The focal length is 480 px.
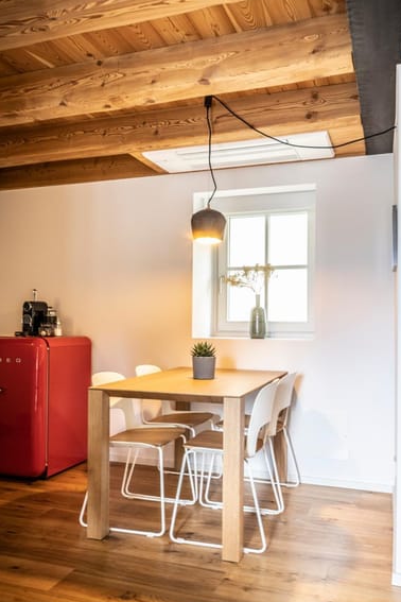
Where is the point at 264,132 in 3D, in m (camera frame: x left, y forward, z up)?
(-0.41, 3.08, 1.08)

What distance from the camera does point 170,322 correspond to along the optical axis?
3814 millimetres

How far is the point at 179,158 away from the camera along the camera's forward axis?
11.7ft

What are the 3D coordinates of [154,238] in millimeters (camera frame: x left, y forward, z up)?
(370, 3887, 503)

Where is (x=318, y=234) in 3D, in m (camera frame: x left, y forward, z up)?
(-0.85, 3.43, 0.48)

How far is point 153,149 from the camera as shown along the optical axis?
336cm

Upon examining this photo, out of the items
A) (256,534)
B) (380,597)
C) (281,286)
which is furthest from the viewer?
(281,286)

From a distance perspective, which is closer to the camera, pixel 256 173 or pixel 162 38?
pixel 162 38

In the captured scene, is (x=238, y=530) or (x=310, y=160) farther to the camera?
(x=310, y=160)

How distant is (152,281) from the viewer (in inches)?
153

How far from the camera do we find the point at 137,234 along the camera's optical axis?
393 cm

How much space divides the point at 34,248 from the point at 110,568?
2.87 metres

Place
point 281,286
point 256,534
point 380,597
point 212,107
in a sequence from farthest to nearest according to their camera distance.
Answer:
1. point 281,286
2. point 212,107
3. point 256,534
4. point 380,597

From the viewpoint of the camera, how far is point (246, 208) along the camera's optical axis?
149 inches

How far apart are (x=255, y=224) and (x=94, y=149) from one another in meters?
1.32

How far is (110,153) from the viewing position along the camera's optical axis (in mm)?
3471

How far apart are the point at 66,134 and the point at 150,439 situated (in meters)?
2.28

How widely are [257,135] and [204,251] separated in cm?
103

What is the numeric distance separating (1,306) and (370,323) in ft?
10.3

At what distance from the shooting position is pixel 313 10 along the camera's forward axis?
2.26m

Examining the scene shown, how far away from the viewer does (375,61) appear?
81.6 inches

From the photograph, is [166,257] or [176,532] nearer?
[176,532]

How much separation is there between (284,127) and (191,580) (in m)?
2.56
